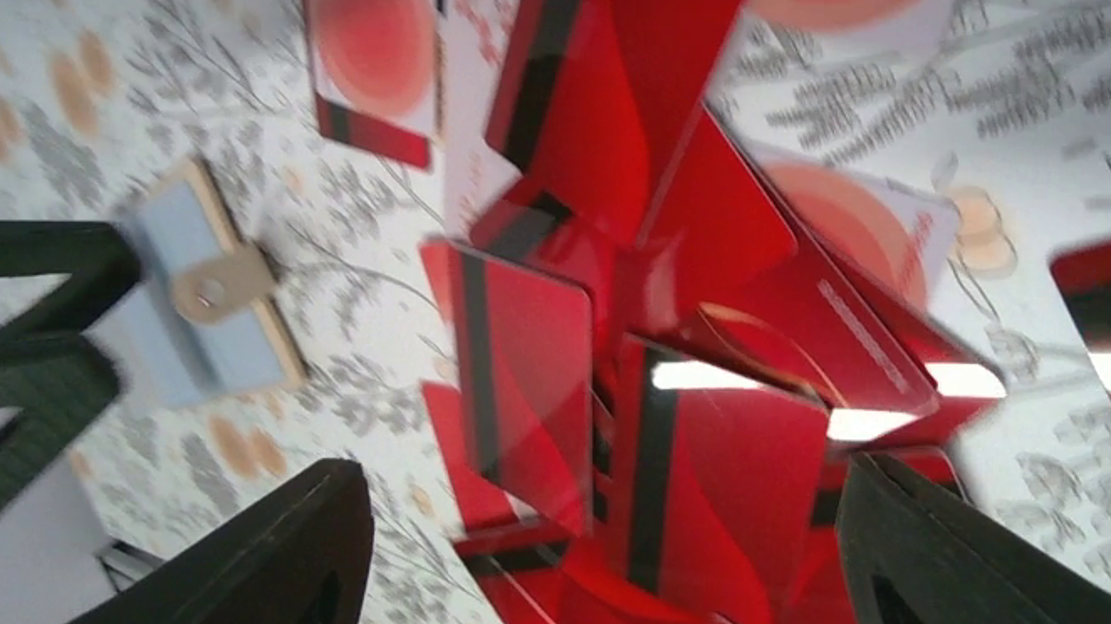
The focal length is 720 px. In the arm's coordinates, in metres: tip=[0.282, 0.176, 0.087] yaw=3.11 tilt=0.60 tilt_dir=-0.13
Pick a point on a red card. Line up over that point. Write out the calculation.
Red card: at (519, 309)
Where the gripper would land: (821, 283)
Error right in the picture ≈ -0.085 m
Error up in the picture ≈ -0.030 m
Picture right, in the arm's axes = (cos(yaw), sin(yaw)) = (cos(3.11), sin(3.11)) = (-1.000, 0.032)
Picture up, in the arm's axes = (-sin(yaw), cos(yaw)) = (-0.032, -1.000)
Move = error right · picture right + error up · picture up = -0.085 · (-1.000, 0.032) + (-0.030) · (-0.032, -1.000) = (0.086, 0.027) m
New position = tip + move = (0.282, 0.176) + (0.086, 0.027) = (0.368, 0.203) m
Distance to move = √(0.086² + 0.027²) = 0.090 m
Lined up before the move (within 0.02 m)? 0.090 ≥ 0.02, so no
